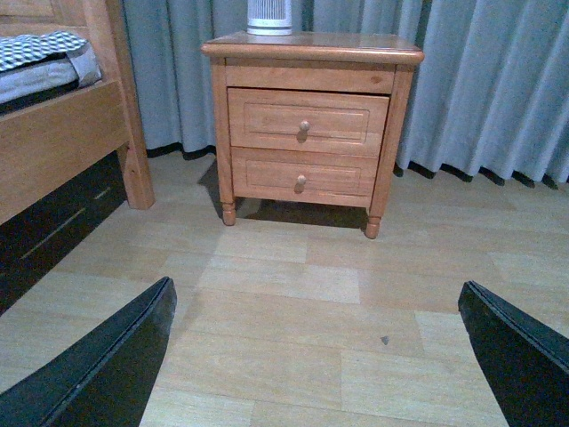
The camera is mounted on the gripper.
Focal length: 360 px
| viewer distance to the drawer at pixel column 268, row 120 | 33.3 inches |
| d_depth(the spot at column 337, row 295, the spot at column 40, row 131) | 5.3 inches |
| camera-to-spot at column 348, row 411 distance | 22.4 inches |
| camera range to the spot at column 242, row 163 | 35.8 inches |
| farther from viewpoint the spot at column 120, row 398 vs the spot at column 303, row 174 | The spot at column 303, row 174 |
| the drawer at pixel column 268, row 120 distance from the spot at column 40, row 131 | 18.3 inches |
